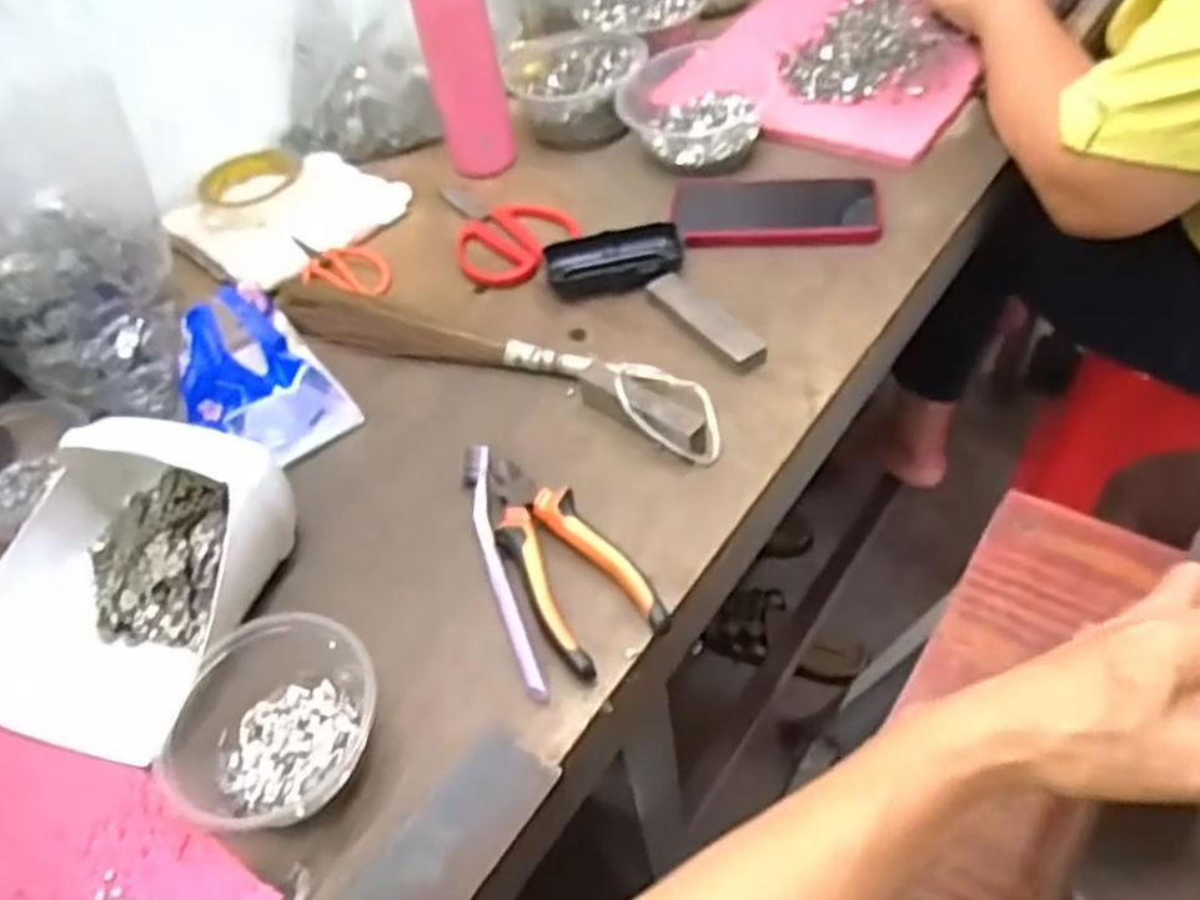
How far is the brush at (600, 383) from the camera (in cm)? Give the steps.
Edge pixels: (284, 285), (720, 430)
True size parallel to the image plane ≈ 33.2 cm
Size in the image = sqrt((720 - 284)^2 + (430 - 285)^2) = 459 px
Focal length ≈ 890 px
Distance = focal length * true size / size in the image = 890 * 33.2 / 459 = 64.4 cm
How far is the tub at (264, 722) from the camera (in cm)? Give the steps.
Edge pixels: (163, 740), (368, 740)
True size parallel to the image plane ≈ 10.6 cm
Size in the image = 368 - 163 = 205 px
Distance = focal length * true size / size in the image = 890 * 10.6 / 205 = 46.0 cm
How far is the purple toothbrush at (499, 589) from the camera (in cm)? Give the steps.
Edge pixels: (471, 446), (534, 701)
True size parallel to the image plane ≈ 15.6 cm
Size in the image = sqrt((534 - 471)^2 + (701 - 446)^2) = 263 px
Distance = focal length * true size / size in the image = 890 * 15.6 / 263 = 52.8 cm
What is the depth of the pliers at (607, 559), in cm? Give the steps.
Edge pixels: (496, 458), (591, 681)
True size parallel to the image plane ≈ 14.3 cm
Size in the image = sqrt((591 - 496)^2 + (681 - 458)^2) = 242 px
Distance = focal length * true size / size in the image = 890 * 14.3 / 242 = 52.6 cm
